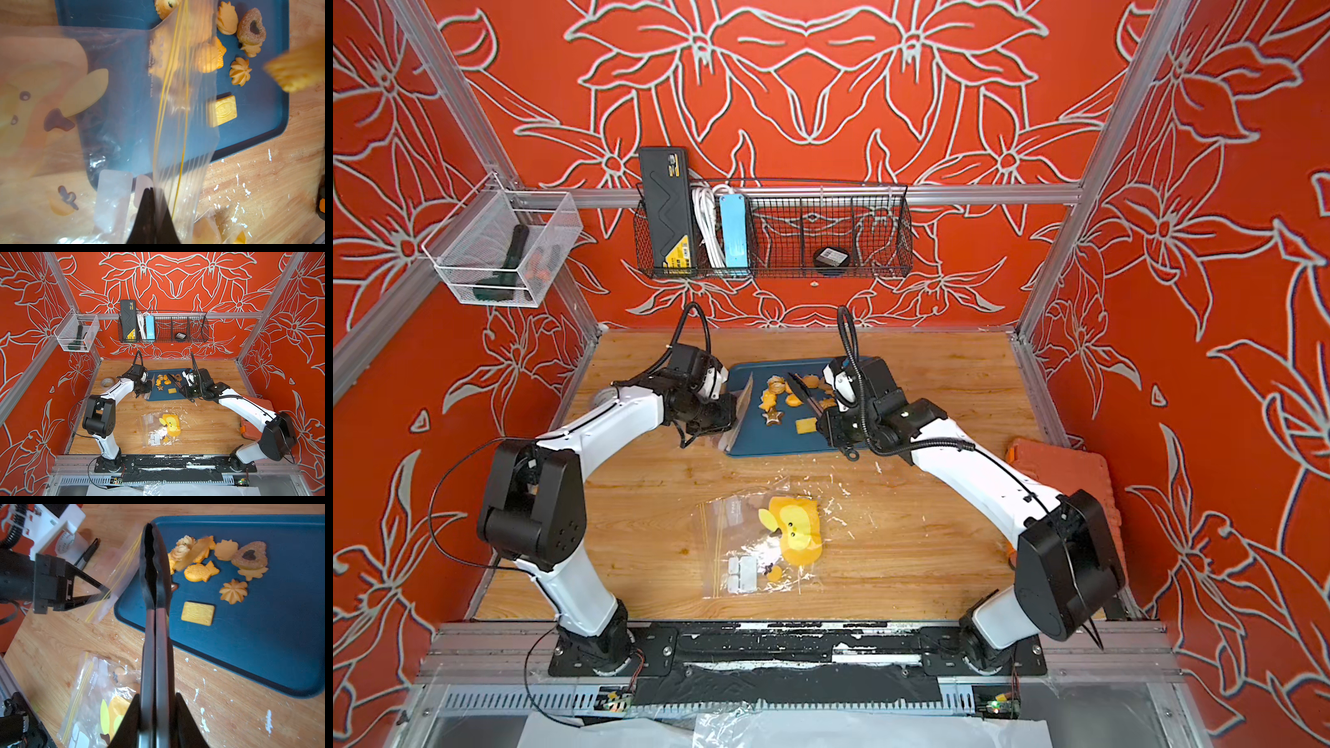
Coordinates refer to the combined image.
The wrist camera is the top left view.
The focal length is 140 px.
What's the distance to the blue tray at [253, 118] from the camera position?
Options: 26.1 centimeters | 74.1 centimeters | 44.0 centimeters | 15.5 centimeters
26.1 centimeters
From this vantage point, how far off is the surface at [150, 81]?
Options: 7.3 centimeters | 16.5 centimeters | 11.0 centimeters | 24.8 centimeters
16.5 centimeters
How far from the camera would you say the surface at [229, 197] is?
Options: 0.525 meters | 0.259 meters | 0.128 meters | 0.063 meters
0.259 meters
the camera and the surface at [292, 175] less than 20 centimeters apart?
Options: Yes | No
No
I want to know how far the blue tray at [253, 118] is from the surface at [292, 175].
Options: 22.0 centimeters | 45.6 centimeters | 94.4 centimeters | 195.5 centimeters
22.0 centimeters
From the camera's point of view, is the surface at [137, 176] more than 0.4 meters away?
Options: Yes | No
No
